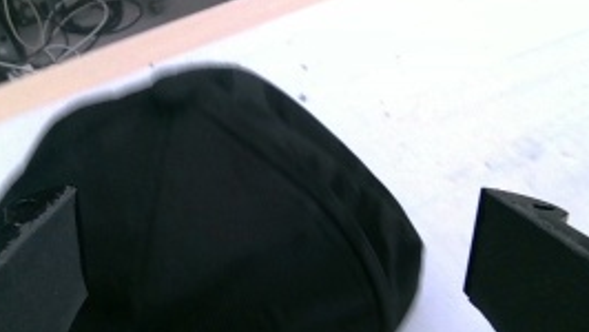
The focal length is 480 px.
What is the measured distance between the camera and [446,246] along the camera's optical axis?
0.274 metres

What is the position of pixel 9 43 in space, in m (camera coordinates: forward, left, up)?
(1.055, 0.669, 0.292)

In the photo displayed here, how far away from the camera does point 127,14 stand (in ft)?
4.026

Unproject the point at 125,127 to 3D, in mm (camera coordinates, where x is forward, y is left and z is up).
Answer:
(154, 56, 13)

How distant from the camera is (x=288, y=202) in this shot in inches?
5.96

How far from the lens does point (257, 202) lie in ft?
0.489

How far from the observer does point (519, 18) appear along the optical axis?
41.5 cm

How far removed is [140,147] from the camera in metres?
0.149

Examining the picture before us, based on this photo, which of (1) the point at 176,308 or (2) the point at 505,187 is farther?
(2) the point at 505,187

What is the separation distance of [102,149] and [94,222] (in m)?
0.028

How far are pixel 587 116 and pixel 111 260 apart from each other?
328 mm

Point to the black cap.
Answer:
(224, 288)

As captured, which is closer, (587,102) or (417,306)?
(417,306)

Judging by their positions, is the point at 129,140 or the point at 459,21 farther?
the point at 459,21

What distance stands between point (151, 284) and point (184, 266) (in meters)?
0.011

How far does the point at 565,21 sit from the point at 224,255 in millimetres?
387

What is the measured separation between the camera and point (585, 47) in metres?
0.394

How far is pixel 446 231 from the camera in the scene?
28.0cm
